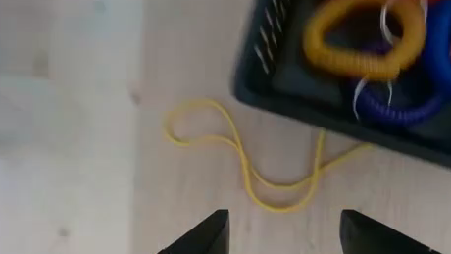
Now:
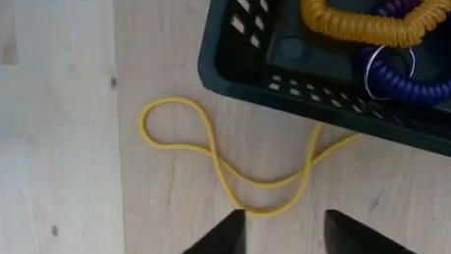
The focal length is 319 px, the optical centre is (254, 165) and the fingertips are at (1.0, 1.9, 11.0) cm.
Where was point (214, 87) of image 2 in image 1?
[241, 96]
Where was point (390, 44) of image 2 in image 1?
[373, 78]
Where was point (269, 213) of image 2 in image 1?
[282, 210]
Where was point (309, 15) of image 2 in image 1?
[310, 51]
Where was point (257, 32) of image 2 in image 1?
[268, 61]
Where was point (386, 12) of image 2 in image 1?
[370, 52]
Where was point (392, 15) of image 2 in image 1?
[375, 53]
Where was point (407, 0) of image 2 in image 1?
[385, 46]
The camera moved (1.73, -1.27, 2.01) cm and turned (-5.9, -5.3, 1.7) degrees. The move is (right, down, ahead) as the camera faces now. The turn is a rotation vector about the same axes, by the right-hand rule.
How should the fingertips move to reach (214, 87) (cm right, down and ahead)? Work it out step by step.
Same point in image 1: (241, 96)
Lens distortion: small
Corrected for the turn = (241, 96) rotated by (5.9, 5.3, -1.7) degrees = (268, 61)
Shift in x = 268 - 214 = 54 px
Pixels from centre = 268 - 254 = 14 px
Depth = (focal length * move right - pixels from centre * move ahead) / shift = (319 * 1.73 - 14 * 2.01) / 54 = (551.87 - 28.14) / 54 = 523.73 / 54 = 9.7 cm
Right of the camera = (x - centre x) * depth / focal length = (214 - 254) * 9.7 / 319 = -1.2 cm
Down from the camera = (y - centre y) * depth / focal length = (87 - 165) * 9.7 / 319 = -2.4 cm
Offset = (right, down, depth) - fingertips = (-1.2, -2.4, 9.7) - (1.0, 1.9, 11.0) = (-2.2, -4.3, -1.3) cm
Between the fingers? no
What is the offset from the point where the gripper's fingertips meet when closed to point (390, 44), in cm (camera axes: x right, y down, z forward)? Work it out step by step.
Same point in image 1: (373, 78)
Lens distortion: small
Corrected for the turn = (373, 78) rotated by (5.9, 5.3, -1.7) degrees = (410, 33)
Shift in x = 410 - 390 = 20 px
Pixels from centre = 410 - 254 = 156 px
Depth = (focal length * move right - pixels from centre * move ahead) / shift = (319 * 1.73 - 156 * 2.01) / 20 = (551.87 - 313.56) / 20 = 238.31 / 20 = 11.9 cm
Right of the camera = (x - centre x) * depth / focal length = (390 - 254) * 11.9 / 319 = 5.1 cm
Down from the camera = (y - centre y) * depth / focal length = (44 - 165) * 11.9 / 319 = -4.5 cm
Offset = (right, down, depth) - fingertips = (5.1, -4.5, 11.9) - (1.0, 1.9, 11.0) = (4.1, -6.4, 0.9) cm
Between the fingers? no
